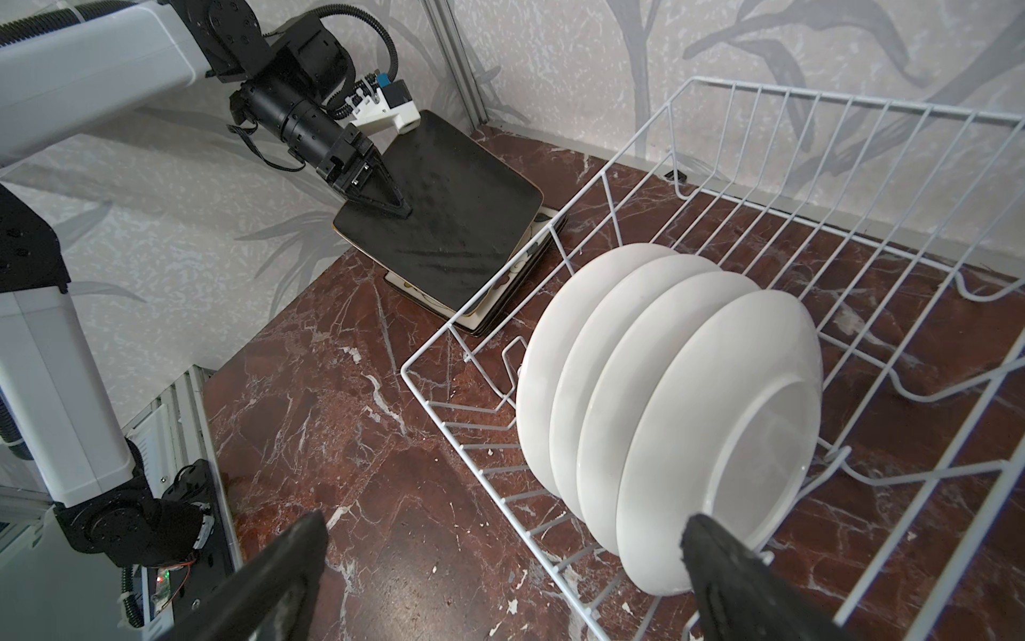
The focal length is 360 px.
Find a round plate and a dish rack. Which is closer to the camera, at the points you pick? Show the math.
Round plate: pixel (727, 428), depth: about 19.1 cm
Dish rack: pixel (884, 212), depth: about 37.9 cm
Depths: 19.1 < 37.9
Closer to the camera: round plate
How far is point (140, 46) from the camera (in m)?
0.301
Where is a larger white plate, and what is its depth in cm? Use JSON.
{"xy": [567, 312], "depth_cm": 22.8}
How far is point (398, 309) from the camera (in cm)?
55.6
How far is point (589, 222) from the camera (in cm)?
51.3
